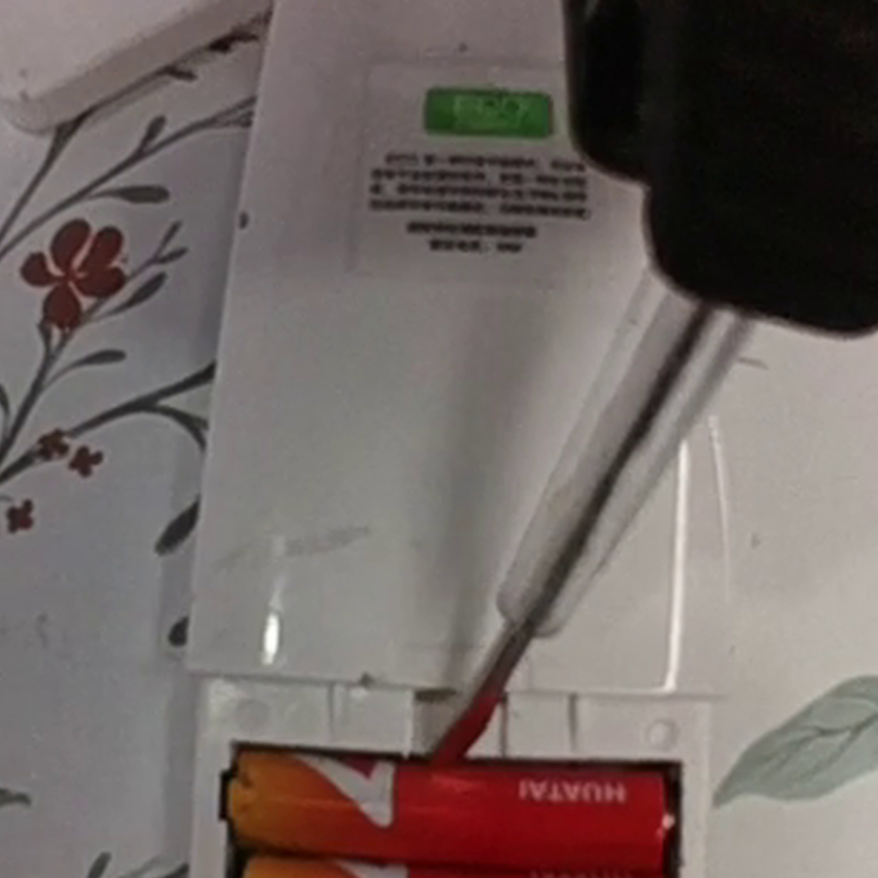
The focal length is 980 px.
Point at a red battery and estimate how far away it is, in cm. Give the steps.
Position in the image: (523, 819)
Edge pixels: (227, 802), (668, 823)
Size in pixels = sqrt((668 - 227)**2 + (823 - 802)**2) = 441 px
True size ~ 4.3 cm
Distance = focal length * true size / size in pixels = 980 * 4.3 / 441 = 9.6 cm
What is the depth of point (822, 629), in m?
0.111
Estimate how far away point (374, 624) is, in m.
0.093
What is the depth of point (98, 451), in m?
0.114
